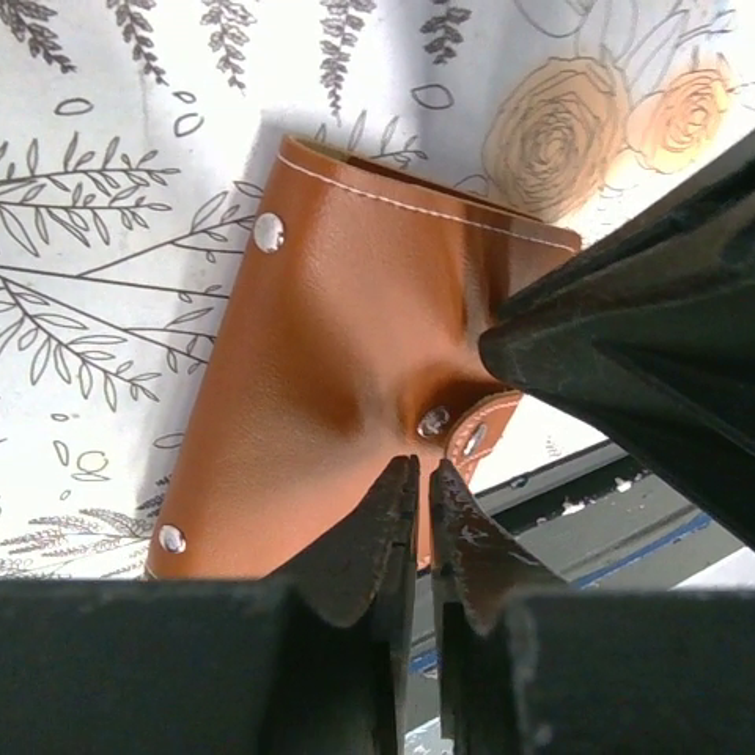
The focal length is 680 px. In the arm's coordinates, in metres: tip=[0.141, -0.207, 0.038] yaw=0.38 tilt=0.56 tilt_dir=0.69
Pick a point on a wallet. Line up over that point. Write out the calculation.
Wallet: pixel (346, 384)
Where the gripper would land: (394, 435)
Gap right in the picture ≈ -0.010 m
Gap up in the picture ≈ 0.019 m
Picture right, in the arm's axes = (cos(yaw), sin(yaw)) = (cos(0.38), sin(0.38)) = (0.929, 0.371)
Picture up, in the arm's axes = (-sin(yaw), cos(yaw)) = (-0.371, 0.929)
Move = gap right × picture right + gap up × picture up = -0.010 × (0.929, 0.371) + 0.019 × (-0.371, 0.929) = (-0.016, 0.014) m
Goal = tip + move = (0.141, -0.207) + (-0.016, 0.014) = (0.125, -0.193) m
Length of the move = √((-0.016)² + 0.014²) = 0.021 m
Lined up before the move (within 0.02 m)? 0.021 ≥ 0.02, so no
